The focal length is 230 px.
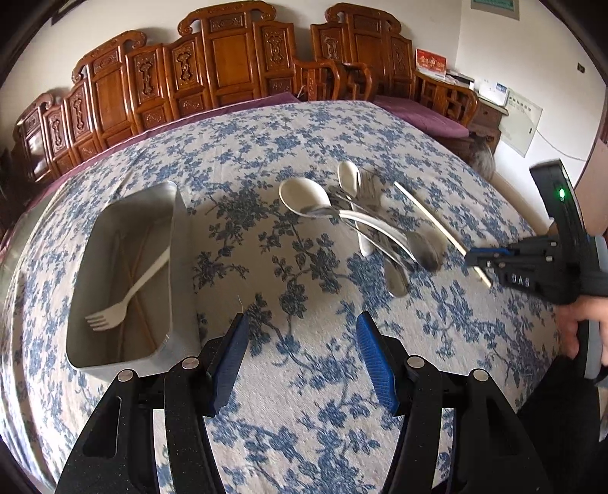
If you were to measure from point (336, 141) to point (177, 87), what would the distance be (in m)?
1.075

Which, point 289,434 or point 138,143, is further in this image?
point 138,143

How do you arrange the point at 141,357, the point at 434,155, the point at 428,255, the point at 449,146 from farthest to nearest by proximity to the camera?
1. the point at 449,146
2. the point at 434,155
3. the point at 428,255
4. the point at 141,357

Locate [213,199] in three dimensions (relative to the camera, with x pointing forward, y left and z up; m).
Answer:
(0.294, 0.122, 0.080)

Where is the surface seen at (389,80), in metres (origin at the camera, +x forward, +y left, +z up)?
(1.092, -0.544, 1.130)

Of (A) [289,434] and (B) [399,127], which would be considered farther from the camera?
(B) [399,127]

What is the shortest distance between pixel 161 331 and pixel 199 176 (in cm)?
25.5

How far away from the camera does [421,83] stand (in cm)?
105.8

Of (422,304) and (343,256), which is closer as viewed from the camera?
(422,304)

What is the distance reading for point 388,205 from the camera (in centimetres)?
28.4

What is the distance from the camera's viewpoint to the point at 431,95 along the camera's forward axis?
1.031m

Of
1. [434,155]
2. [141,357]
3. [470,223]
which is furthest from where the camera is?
[434,155]

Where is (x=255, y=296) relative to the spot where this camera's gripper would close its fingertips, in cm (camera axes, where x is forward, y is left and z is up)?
(7.5, 4.3, 0.1)

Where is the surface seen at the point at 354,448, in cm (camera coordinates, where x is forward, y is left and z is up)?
(12.5, -3.7, -13.7)

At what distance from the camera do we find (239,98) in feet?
3.264

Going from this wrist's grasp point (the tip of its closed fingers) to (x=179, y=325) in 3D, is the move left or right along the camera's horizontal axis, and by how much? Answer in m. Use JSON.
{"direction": "left", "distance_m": 0.086}

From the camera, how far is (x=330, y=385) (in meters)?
0.158

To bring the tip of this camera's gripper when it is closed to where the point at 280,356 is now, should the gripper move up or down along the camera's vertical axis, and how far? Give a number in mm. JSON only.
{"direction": "down", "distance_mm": 42}

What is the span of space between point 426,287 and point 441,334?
2.01 inches

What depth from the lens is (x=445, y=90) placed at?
89.7 cm

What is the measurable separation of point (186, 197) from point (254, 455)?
319 millimetres

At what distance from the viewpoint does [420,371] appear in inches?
2.66

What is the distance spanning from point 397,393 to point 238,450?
137 millimetres

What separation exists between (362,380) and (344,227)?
0.532 ft

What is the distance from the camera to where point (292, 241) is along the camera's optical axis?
0.245m

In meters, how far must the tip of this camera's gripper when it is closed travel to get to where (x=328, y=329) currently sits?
0.064

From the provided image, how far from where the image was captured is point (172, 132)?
0.494 metres
